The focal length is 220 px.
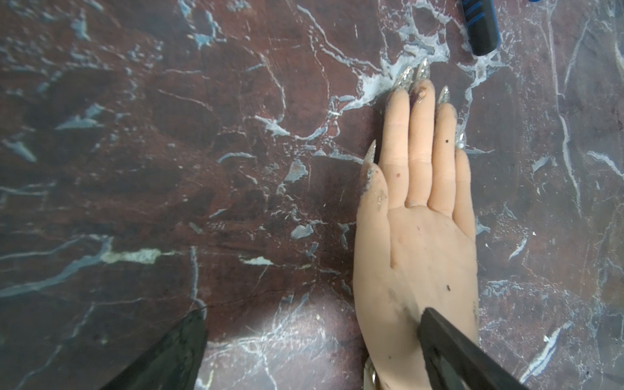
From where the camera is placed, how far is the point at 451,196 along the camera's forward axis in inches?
5.30

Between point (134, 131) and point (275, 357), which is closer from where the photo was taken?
point (134, 131)

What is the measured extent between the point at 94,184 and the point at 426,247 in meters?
0.157

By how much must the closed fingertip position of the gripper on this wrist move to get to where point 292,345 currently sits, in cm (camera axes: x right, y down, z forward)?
(-1.1, 2.8, 2.5)

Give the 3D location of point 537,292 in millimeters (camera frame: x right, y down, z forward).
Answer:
(224, 91, 215)

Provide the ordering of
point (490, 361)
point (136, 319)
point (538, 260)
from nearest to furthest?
1. point (490, 361)
2. point (136, 319)
3. point (538, 260)

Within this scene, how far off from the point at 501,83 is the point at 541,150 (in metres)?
0.084

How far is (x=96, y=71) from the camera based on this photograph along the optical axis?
0.299ft

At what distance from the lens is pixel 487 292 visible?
7.32 inches

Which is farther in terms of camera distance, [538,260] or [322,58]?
[538,260]

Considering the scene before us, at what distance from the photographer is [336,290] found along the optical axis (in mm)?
132

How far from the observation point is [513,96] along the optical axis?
8.12 inches

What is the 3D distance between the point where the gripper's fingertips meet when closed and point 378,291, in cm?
3.2

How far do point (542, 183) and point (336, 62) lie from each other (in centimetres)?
24.8

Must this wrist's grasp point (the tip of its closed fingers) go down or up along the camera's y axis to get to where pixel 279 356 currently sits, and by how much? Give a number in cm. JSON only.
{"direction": "down", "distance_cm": 3.1}

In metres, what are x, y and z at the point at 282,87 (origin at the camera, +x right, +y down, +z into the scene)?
(-0.016, -0.055, 0.121)

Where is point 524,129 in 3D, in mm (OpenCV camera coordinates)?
(209, -59, 212)

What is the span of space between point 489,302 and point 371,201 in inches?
6.68

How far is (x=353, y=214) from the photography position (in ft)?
0.451

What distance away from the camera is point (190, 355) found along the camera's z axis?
8.3 cm

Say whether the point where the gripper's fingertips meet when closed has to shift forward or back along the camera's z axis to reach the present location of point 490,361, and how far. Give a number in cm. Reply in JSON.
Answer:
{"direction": "back", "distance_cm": 3.0}

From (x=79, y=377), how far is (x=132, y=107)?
0.106 m

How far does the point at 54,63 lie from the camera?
0.283 ft

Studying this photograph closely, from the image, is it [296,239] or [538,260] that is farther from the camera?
[538,260]

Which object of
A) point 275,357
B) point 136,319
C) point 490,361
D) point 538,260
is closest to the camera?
point 490,361

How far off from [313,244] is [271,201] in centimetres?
3.4

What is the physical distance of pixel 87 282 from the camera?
8.9cm
